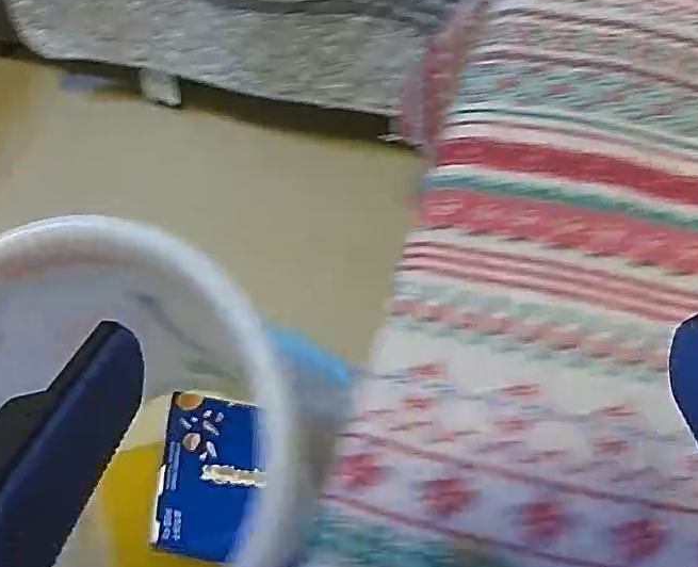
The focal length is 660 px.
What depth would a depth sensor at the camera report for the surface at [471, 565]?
About 172 mm.
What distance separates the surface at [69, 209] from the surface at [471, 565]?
Best guess: 619 mm.
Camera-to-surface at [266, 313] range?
About 583 mm.
